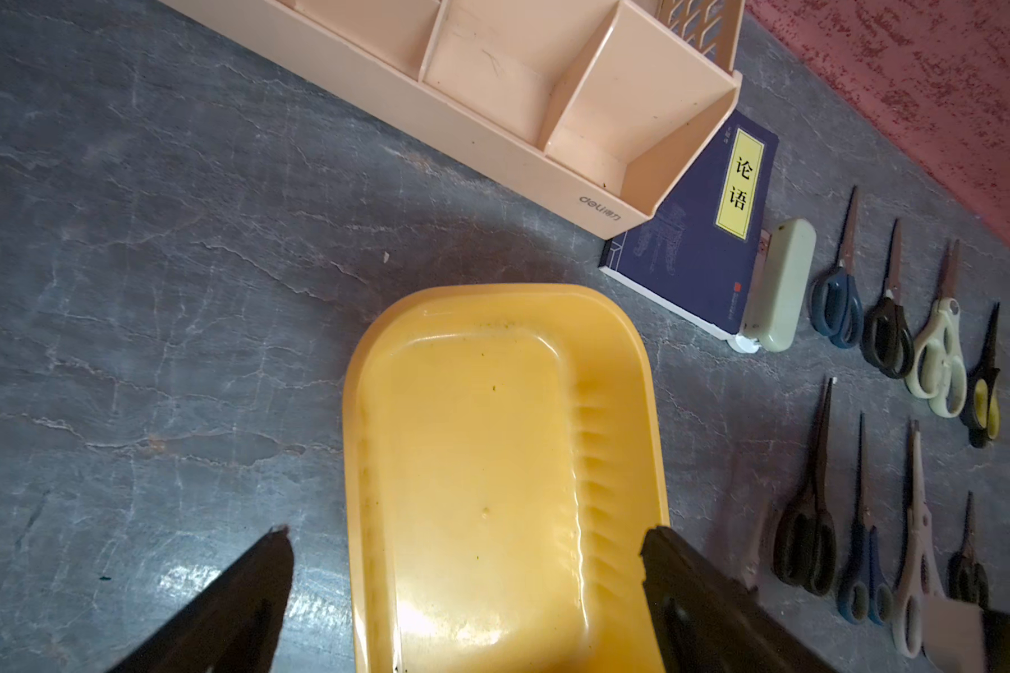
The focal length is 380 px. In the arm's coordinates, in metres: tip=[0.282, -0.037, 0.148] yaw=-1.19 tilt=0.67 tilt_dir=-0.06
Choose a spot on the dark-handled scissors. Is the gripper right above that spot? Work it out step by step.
Dark-handled scissors: at (806, 545)
Where the gripper would land: (393, 453)
Offset right in the picture ~ 0.347 m
Offset up in the picture ~ -0.089 m
Picture right, in the arm's axes = (cos(yaw), sin(yaw)) = (cos(-1.19), sin(-1.19)) = (0.372, -0.928)
Picture up, in the arm's axes = (-sin(yaw), cos(yaw)) = (0.928, 0.372)
Move = offset right * picture right + offset up * picture up = 0.347 * (0.372, -0.928) + (-0.089) * (0.928, 0.372) = (0.046, -0.355) m
Target = tip + move = (0.282, -0.037) + (0.046, -0.355) = (0.328, -0.392) m
Length of the move = sqrt(0.046**2 + (-0.355)**2) = 0.358 m
Lined up (within 0.02 m)? 0.358 >= 0.02, so no
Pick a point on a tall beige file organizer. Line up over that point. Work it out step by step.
Tall beige file organizer: at (540, 113)
Where the gripper would land: (393, 453)
Offset right in the picture ~ 0.085 m
Offset up in the picture ~ 0.200 m
Picture right, in the arm's axes = (cos(yaw), sin(yaw)) = (cos(-1.19), sin(-1.19)) = (0.372, -0.928)
Picture up, in the arm's axes = (-sin(yaw), cos(yaw)) = (0.928, 0.372)
Move = offset right * picture right + offset up * picture up = 0.085 * (0.372, -0.928) + 0.200 * (0.928, 0.372) = (0.217, -0.004) m
Target = tip + move = (0.282, -0.037) + (0.217, -0.004) = (0.499, -0.041) m
Length of the move = sqrt(0.217**2 + (-0.004)**2) = 0.217 m
Lined up before moving (within 0.02 m)? 0.217 >= 0.02, so no
